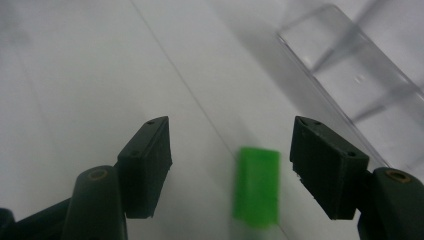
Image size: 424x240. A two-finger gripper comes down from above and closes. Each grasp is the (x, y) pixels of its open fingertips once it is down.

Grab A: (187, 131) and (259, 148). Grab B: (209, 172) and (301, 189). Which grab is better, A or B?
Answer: B

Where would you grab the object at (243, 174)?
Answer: [[215, 180], [294, 192]]

